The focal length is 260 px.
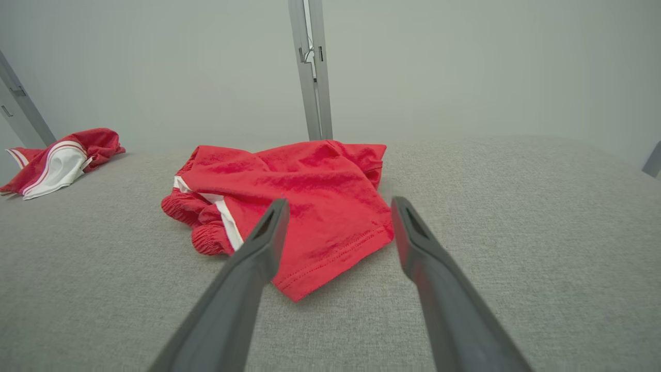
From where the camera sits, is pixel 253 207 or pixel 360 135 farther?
pixel 360 135

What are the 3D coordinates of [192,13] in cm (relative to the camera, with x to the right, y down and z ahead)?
(-35.6, -44.4, 64.1)

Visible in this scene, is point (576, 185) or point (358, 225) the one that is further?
point (576, 185)

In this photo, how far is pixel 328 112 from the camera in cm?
74.3

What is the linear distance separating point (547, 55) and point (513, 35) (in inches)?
3.95

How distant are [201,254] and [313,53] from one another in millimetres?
591

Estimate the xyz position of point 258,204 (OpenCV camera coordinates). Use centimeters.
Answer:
(-6.9, 1.9, 24.4)

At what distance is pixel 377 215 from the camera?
242mm

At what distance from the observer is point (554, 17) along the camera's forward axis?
553mm

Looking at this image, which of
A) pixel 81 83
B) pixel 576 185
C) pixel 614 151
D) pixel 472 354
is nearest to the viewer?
pixel 472 354

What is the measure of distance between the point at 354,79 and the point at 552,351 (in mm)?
662

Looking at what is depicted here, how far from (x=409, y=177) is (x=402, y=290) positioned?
164mm

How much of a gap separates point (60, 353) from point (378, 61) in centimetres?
73.2

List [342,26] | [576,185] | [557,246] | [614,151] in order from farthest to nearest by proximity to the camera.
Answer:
[614,151]
[342,26]
[576,185]
[557,246]

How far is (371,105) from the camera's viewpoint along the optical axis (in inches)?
28.15

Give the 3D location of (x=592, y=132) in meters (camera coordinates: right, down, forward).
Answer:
(0.717, -0.145, 0.671)

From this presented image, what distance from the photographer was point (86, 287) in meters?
0.229

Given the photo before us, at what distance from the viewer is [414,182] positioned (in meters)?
0.319

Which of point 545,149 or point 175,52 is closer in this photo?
point 545,149

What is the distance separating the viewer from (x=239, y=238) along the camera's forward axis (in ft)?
0.690

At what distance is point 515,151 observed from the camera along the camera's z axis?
38.2cm

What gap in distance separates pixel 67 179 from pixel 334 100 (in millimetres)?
597

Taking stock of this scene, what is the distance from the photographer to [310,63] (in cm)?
67.7
